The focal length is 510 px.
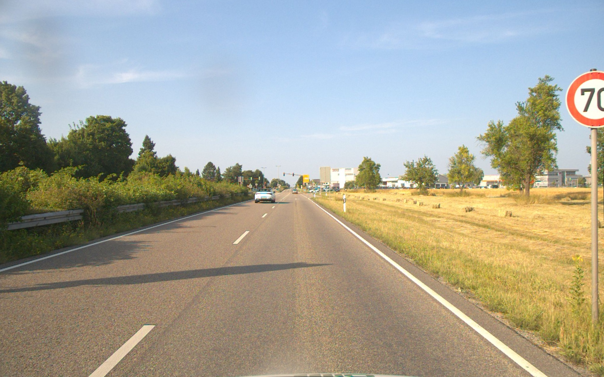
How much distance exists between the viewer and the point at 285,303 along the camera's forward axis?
22.1 ft

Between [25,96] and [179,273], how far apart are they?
150 ft

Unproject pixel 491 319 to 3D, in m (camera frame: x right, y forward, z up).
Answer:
(2.16, 5.94, -1.50)

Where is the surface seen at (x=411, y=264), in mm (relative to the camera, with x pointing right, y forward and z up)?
(2126, 10276, -1522)

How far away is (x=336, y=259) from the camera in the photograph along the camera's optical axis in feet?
35.5

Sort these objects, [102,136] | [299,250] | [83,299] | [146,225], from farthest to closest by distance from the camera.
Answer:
[102,136] > [146,225] > [299,250] > [83,299]

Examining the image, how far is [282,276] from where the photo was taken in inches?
340

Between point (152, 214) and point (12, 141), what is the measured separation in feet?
107

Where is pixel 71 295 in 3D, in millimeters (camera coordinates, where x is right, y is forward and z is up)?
(-3282, 7077, -1465)

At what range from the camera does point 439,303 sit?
6779 millimetres

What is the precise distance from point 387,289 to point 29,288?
17.6 feet

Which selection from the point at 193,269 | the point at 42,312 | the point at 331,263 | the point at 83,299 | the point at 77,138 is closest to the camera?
the point at 42,312

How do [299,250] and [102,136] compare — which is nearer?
[299,250]

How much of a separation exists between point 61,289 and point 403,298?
4.98 m

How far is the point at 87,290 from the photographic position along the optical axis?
7375 millimetres

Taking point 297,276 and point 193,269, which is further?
point 193,269

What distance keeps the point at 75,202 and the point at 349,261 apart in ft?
29.0

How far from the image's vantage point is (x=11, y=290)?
7364mm

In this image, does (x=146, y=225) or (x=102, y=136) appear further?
(x=102, y=136)

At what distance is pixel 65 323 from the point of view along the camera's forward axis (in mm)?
5583

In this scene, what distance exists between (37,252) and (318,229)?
32.3 feet

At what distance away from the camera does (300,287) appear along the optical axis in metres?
7.85

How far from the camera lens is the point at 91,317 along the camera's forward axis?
5839mm
